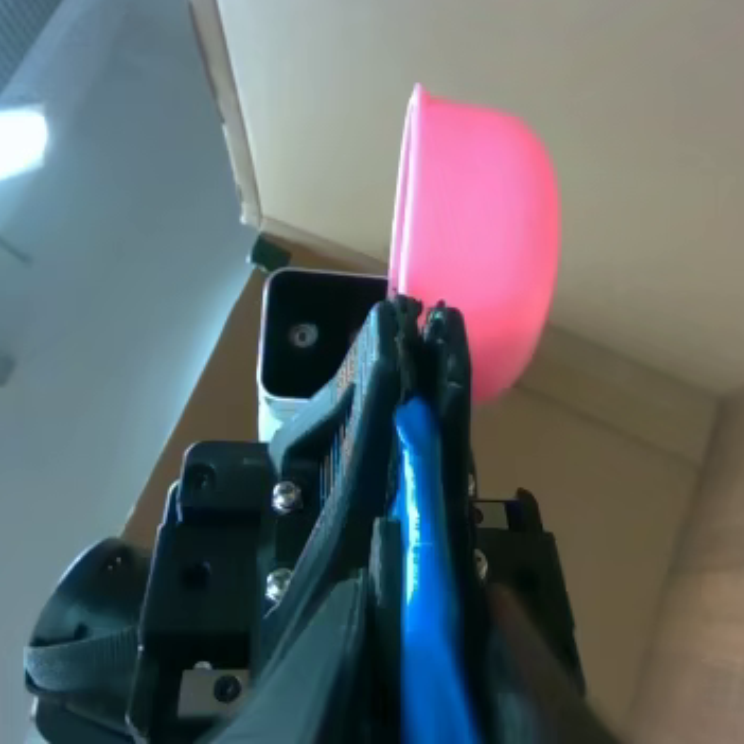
the pink scoop left-right offset ... Right 10 millimeters
TCP to the pink scoop along tool axis ... 60 millimeters
